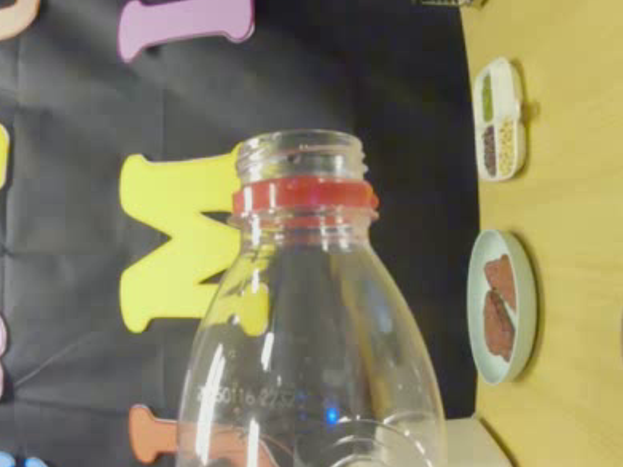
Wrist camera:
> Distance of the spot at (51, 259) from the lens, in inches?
Close to 37.1 inches.
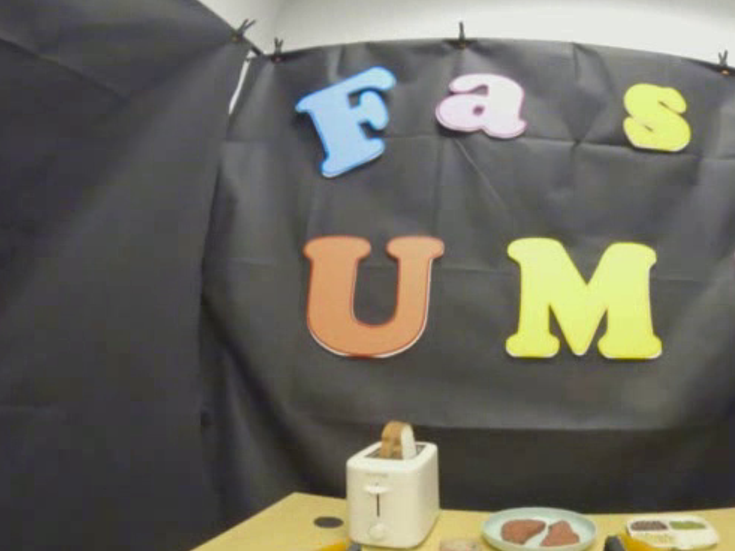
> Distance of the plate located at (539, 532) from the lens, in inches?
Close to 24.3 inches.
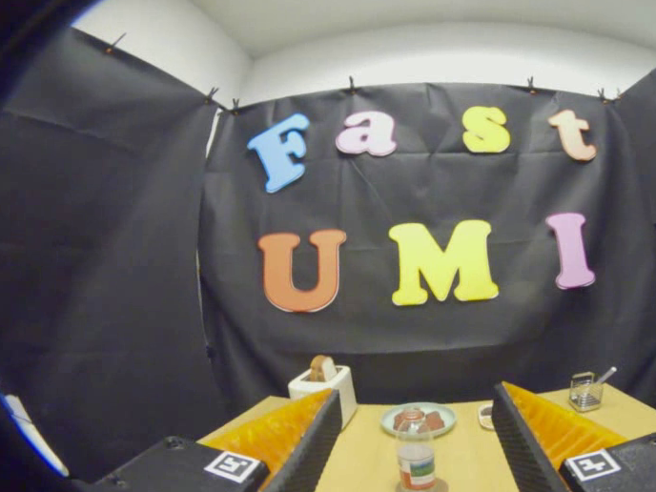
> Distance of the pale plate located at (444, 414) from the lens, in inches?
Close to 24.5 inches.
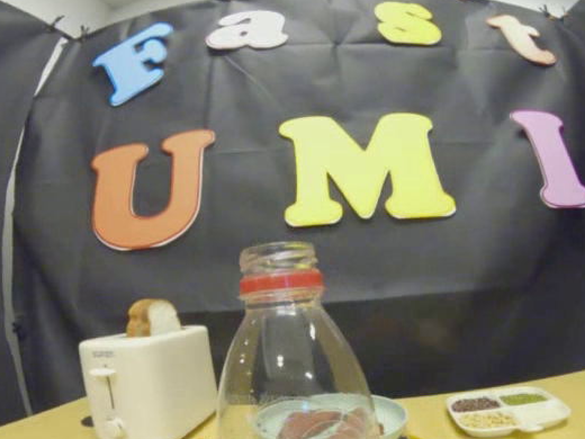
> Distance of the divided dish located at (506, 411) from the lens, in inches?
Close to 12.9 inches.
